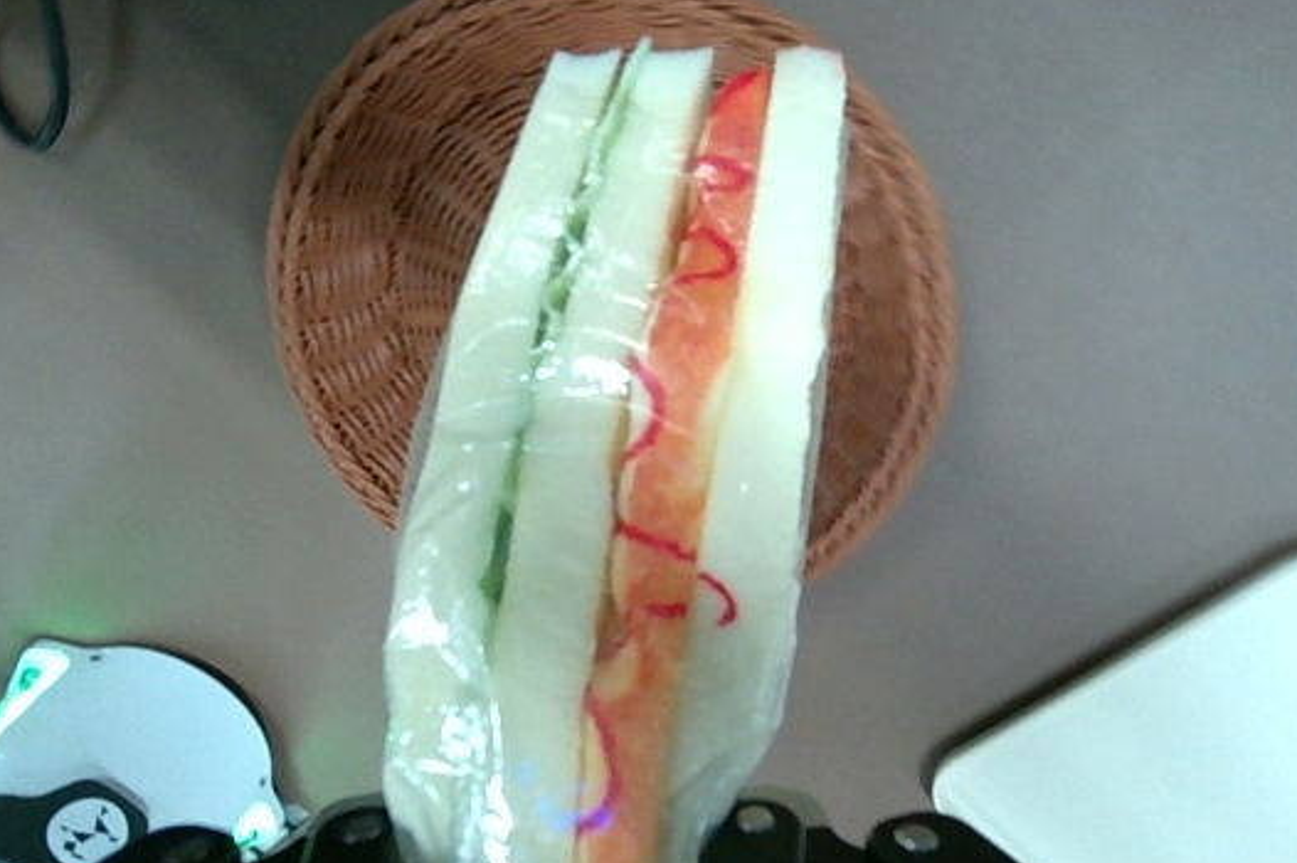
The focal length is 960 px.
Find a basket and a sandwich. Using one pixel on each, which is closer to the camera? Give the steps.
Basket: pixel (398, 149), depth: about 41.0 cm
Sandwich: pixel (590, 644), depth: about 11.9 cm
Comparison: 11.9 < 41.0
Answer: sandwich
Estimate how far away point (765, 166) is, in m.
0.144
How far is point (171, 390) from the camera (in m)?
0.502
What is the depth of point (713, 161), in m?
0.145
